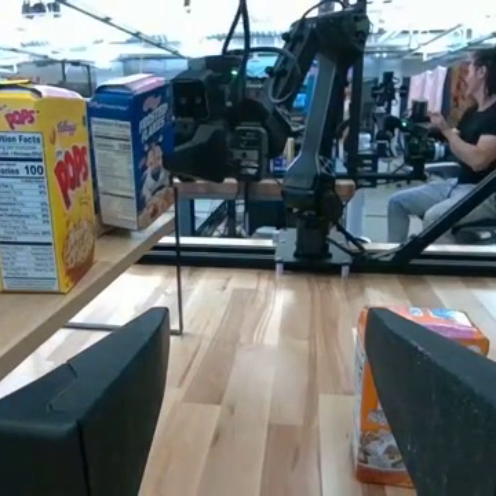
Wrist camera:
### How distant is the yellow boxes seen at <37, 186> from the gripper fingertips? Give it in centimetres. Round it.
Something like 20 cm.

